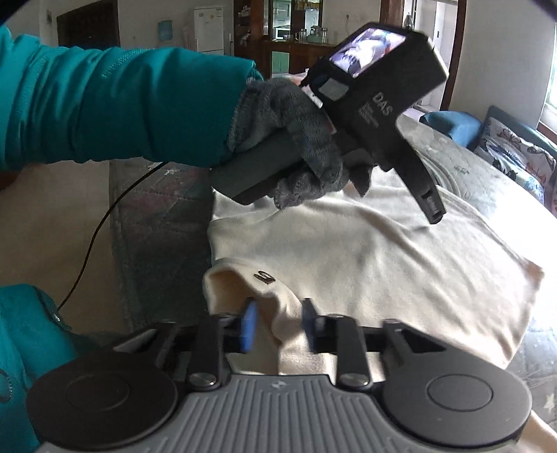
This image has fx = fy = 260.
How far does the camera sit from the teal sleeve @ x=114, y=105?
About 13.7 cm

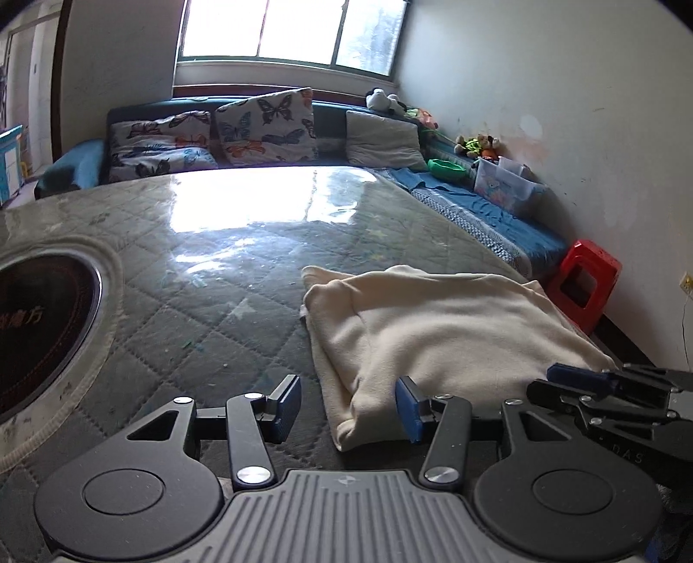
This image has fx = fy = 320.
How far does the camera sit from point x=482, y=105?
About 193.0 cm

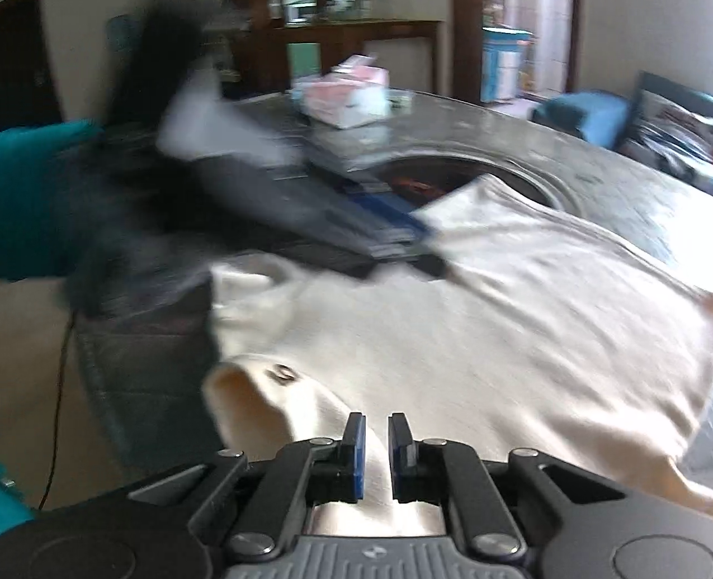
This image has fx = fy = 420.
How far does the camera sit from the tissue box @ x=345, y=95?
About 57.9 cm

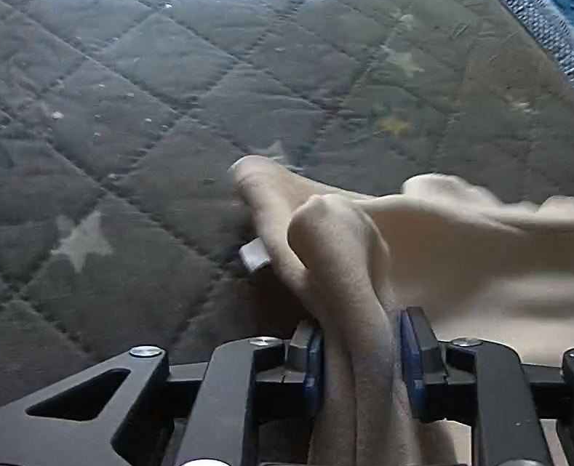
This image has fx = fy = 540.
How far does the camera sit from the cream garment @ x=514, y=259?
About 19.6 cm

